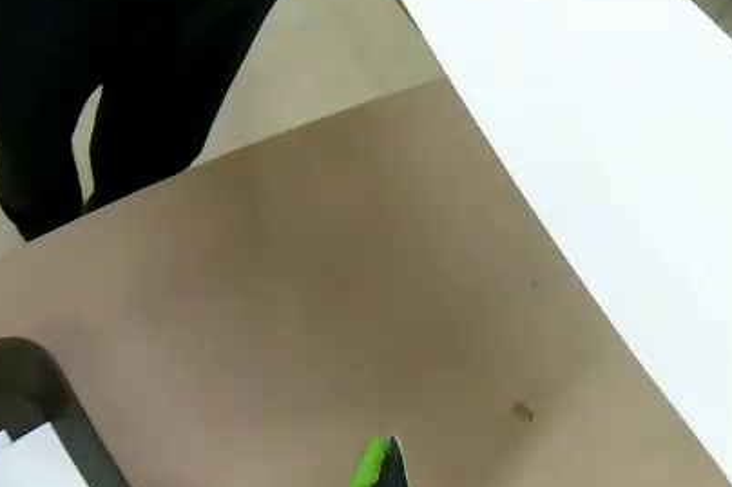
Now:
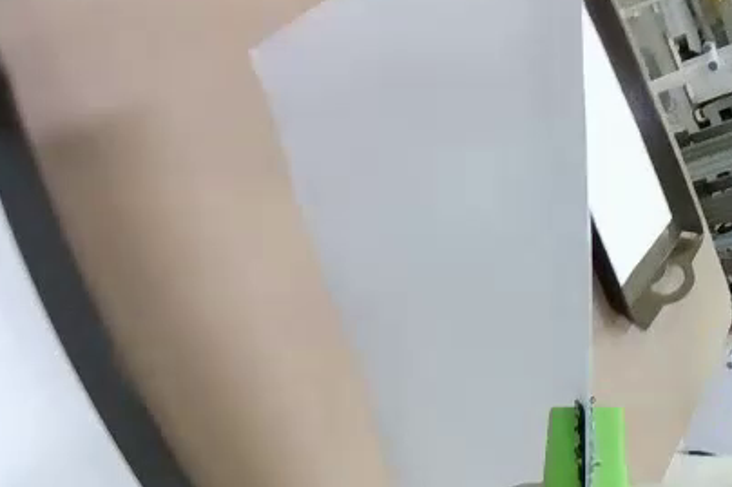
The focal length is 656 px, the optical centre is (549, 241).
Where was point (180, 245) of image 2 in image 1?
[270, 484]
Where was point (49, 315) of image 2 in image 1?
out of view
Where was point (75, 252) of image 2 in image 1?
out of view
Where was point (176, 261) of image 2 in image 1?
out of view
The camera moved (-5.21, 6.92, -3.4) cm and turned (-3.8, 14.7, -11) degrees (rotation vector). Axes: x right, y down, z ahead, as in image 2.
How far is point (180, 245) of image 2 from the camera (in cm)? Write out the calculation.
Same point in image 1: (270, 484)
Lens distortion: too large to triangulate
Depth by eye ≈ 29.7 cm
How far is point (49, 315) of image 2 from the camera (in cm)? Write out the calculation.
Same point in image 1: out of view, so can't triangulate
Depth by eye ≈ 22.7 cm
